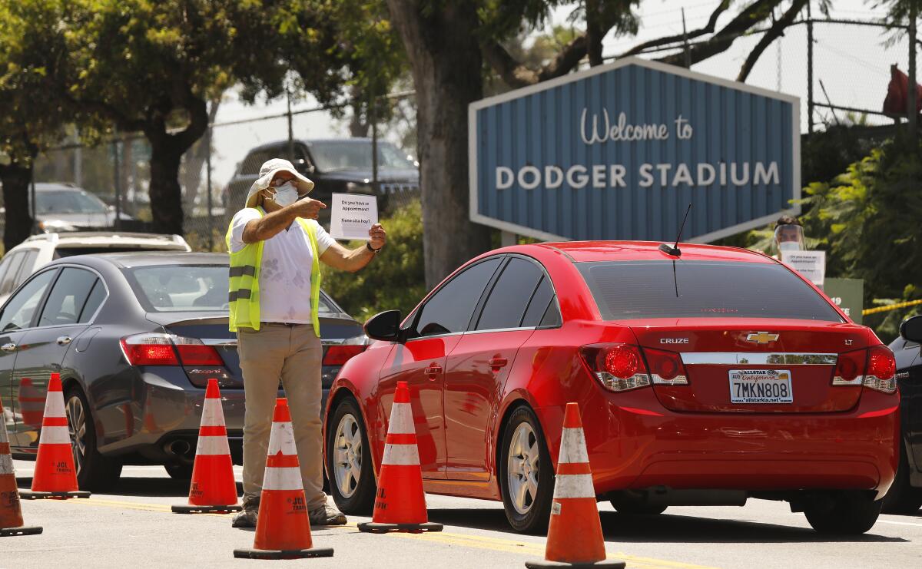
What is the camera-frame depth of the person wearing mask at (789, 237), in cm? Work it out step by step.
Edge pixels: (781, 217), (781, 258)
Real size across the line of sight ≈ 34.0 cm
Apparent size = 258 - 217 = 41 px
Focal length ≈ 3410 px
Depth = focal length × real size / apparent size = 3410 × 34.0 / 41 = 2827.8 cm
